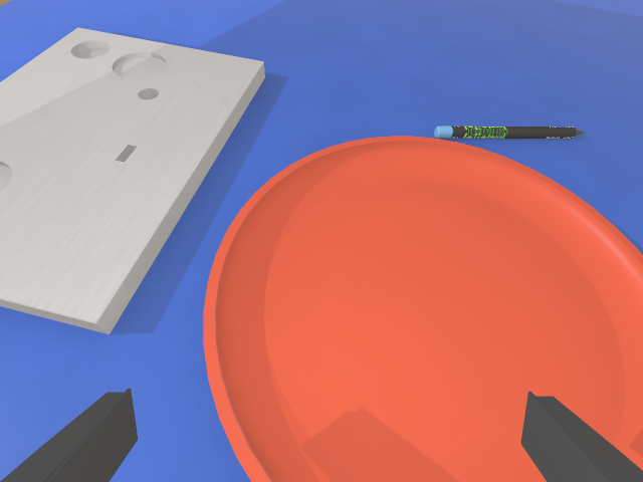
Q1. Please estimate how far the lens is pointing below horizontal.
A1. 55 deg.

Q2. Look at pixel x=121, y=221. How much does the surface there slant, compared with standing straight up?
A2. 90 deg.

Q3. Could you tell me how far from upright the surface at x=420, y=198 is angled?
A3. 90 deg.

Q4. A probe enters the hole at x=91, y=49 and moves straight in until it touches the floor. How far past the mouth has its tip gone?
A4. 0.6 centimetres.

